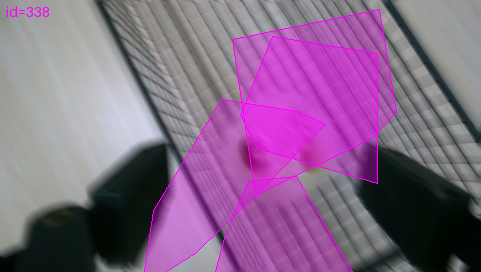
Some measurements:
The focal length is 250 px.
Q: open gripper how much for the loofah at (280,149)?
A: 6.3 cm
